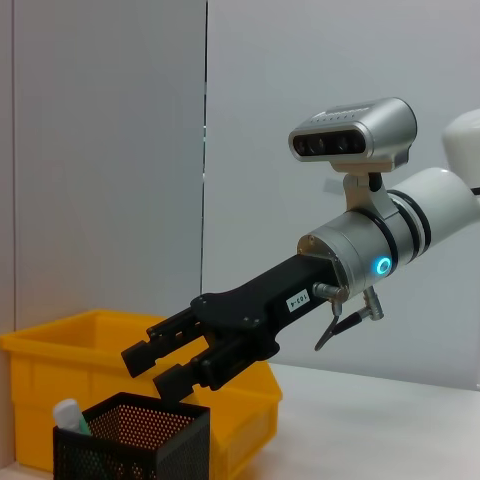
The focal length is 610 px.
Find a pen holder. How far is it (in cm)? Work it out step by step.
Pixel: (163, 454)
Edges: (53, 436), (209, 436)
Apparent size = 209 - 53 = 156 px
Actual size ≈ 9.7 cm
Depth = focal length · actual size / apparent size = 610 · 9.7 / 156 = 37.9 cm
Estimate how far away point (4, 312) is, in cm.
54.1
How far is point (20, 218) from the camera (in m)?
0.553
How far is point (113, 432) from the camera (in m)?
0.423
